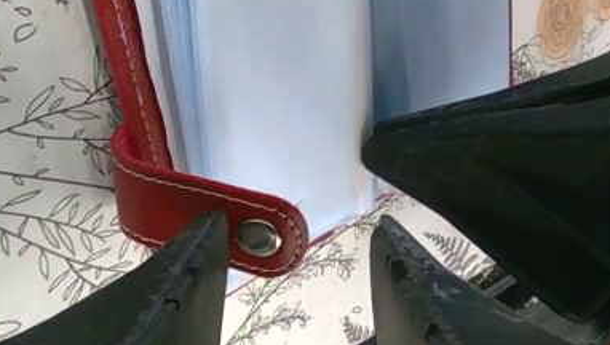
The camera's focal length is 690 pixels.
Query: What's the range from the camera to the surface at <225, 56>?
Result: 16.6 centimetres.
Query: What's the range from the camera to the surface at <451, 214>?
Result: 20.7 centimetres.
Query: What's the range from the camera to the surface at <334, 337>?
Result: 24.4 centimetres.
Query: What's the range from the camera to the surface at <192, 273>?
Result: 10.6 centimetres.
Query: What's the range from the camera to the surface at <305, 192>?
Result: 19.8 centimetres.
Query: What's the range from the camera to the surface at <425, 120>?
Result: 20.2 centimetres.
